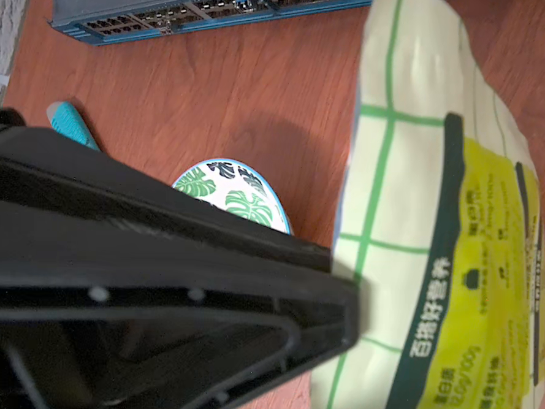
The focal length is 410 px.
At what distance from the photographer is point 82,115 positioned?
1.587ft

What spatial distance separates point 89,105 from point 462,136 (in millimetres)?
458

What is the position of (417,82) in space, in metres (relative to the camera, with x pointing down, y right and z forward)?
(-0.024, 0.032, 0.088)

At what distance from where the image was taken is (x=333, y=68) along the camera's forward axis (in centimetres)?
31.5

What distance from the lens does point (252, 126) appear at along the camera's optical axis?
13.92 inches

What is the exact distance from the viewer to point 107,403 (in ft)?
0.315

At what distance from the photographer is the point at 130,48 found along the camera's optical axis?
1.465 ft

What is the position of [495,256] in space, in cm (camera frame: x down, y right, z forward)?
(1.2, 5.6, 9.5)

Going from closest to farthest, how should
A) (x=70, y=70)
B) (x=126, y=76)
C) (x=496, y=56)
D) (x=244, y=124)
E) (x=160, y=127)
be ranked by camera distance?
(x=496, y=56)
(x=244, y=124)
(x=160, y=127)
(x=126, y=76)
(x=70, y=70)

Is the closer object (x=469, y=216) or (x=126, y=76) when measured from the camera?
(x=469, y=216)

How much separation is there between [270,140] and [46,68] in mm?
325

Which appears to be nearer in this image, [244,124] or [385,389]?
[385,389]

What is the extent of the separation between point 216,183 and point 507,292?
24.1 centimetres

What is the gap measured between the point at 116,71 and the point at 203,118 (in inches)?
5.13

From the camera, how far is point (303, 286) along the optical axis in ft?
0.277

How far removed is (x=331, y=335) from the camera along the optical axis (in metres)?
0.089

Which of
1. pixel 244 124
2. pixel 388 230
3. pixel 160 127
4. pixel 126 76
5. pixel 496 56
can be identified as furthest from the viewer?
pixel 126 76

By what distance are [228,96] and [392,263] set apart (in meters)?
0.306

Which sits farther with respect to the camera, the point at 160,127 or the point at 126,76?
the point at 126,76

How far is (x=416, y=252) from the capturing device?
86 millimetres

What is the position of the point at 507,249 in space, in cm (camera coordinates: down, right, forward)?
(1.1, 6.2, 10.0)

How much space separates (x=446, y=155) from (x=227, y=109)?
29.9cm

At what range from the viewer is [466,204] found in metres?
0.089
